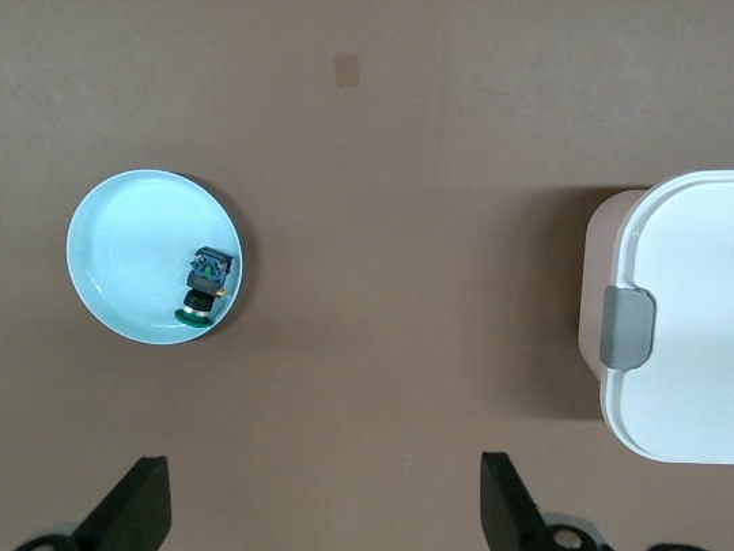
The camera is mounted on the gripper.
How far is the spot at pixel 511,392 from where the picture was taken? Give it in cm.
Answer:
approximately 58.9 cm
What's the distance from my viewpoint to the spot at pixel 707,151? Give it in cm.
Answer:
approximately 52.5 cm
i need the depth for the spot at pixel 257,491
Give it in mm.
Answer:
approximately 626 mm
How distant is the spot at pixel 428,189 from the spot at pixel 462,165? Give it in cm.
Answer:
approximately 4.2 cm
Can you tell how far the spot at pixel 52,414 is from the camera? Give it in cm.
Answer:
approximately 61.1 cm
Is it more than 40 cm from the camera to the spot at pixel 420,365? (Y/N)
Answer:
Y
